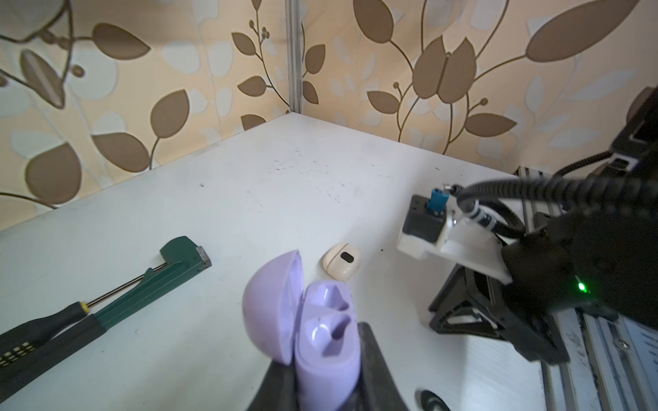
**Question:** Can you tell me whether pixel (221, 104) or pixel (460, 331) is closer to the camera?
**Answer:** Pixel (460, 331)

**Question:** Give me the depth of pixel (364, 337). Give it in millimetres.
**Answer:** 82 mm

**Question:** Straight-line distance, pixel (198, 329) to pixel (364, 337), in millimetres?
**Answer:** 245 mm

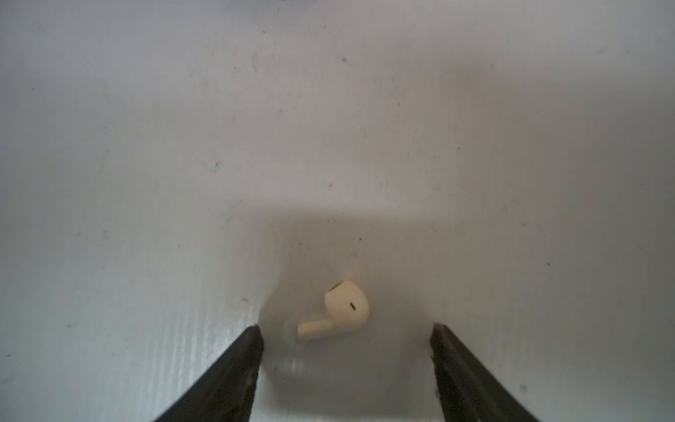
**Question:** Give me the depth of the table located at (329, 109). Give it in millimetres.
**Answer:** 101 mm

**Question:** Straight-line distance, the table located at (329, 109) to pixel (433, 264), in millimetres?
**Answer:** 76 mm

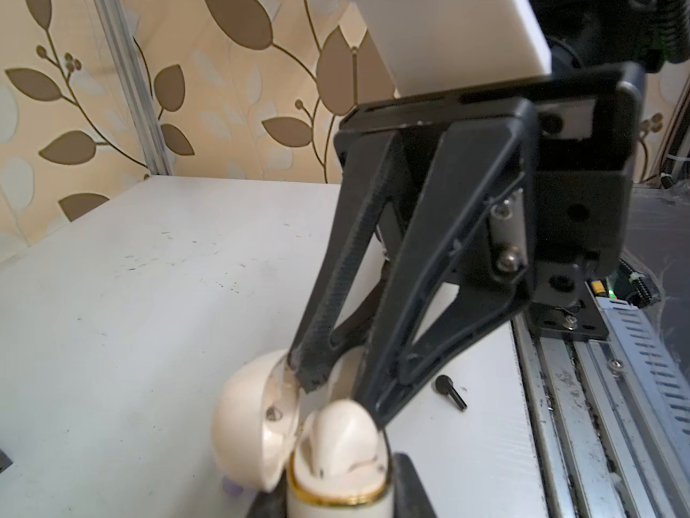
**Question:** Give me the depth of pixel (142, 152). Give it in millimetres.
**Answer:** 792 mm

**Question:** Straight-line distance, pixel (686, 347) to pixel (142, 152), in millimetres?
**Answer:** 938 mm

